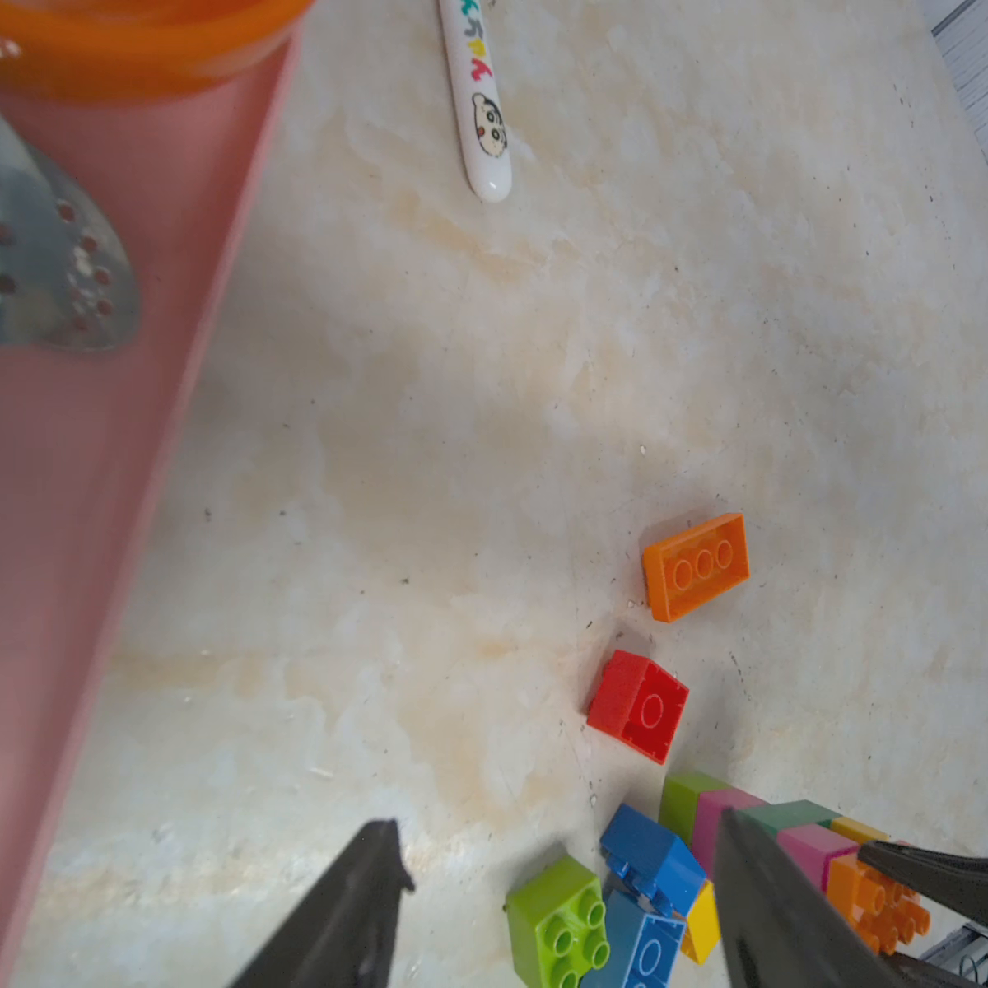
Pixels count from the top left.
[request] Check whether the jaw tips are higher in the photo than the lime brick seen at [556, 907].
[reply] yes
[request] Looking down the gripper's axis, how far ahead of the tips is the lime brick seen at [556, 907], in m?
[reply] 0.057 m
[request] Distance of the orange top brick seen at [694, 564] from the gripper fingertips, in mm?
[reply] 172 mm
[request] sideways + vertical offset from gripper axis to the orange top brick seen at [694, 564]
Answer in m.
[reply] right by 0.067 m and down by 0.040 m
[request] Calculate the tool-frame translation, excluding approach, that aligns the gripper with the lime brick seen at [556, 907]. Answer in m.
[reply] right by 0.004 m and down by 0.118 m
